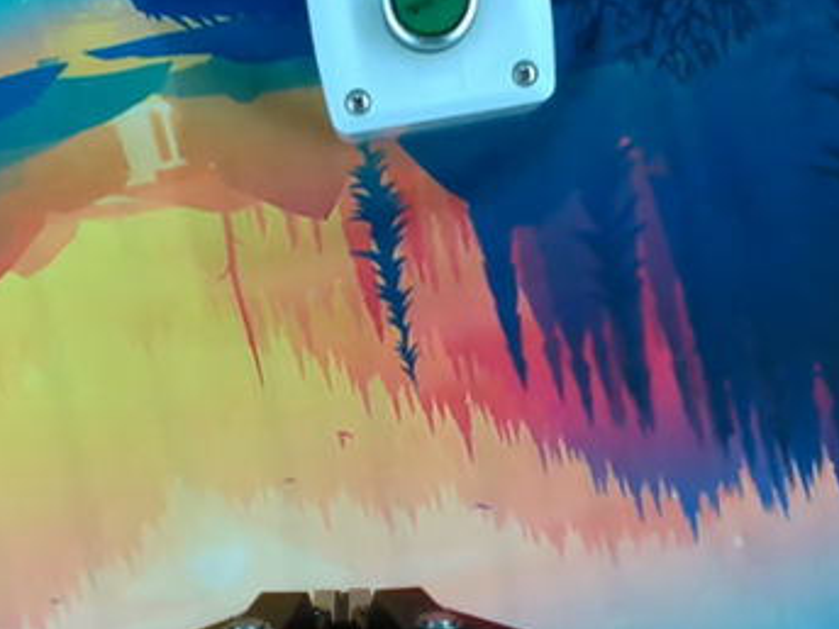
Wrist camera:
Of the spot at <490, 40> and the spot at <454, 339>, the spot at <490, 40> is higher.
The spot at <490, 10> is seven centimetres above the table.
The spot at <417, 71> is seven centimetres above the table.
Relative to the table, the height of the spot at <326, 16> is seven centimetres.
